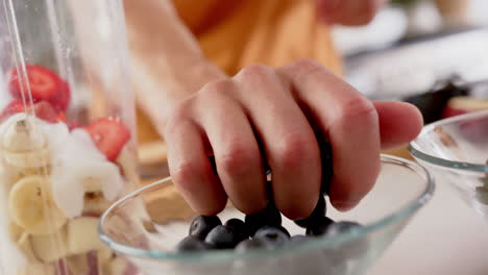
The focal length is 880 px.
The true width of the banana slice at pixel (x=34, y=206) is 3 cm.
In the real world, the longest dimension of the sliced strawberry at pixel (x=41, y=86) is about 3 cm.
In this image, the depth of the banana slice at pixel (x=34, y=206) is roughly 40 cm.
